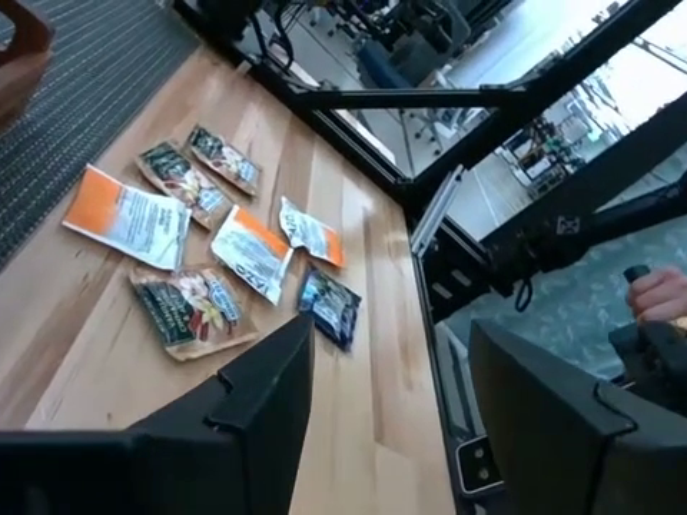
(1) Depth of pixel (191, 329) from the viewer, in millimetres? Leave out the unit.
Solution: 289
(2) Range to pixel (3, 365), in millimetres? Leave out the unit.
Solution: 206
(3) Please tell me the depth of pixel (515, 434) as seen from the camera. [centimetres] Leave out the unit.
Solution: 8.1
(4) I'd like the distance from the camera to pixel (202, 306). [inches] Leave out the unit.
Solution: 12.0
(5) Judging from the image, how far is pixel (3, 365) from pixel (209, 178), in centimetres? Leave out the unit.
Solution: 23.2
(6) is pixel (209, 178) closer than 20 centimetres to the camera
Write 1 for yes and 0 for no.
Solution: 0
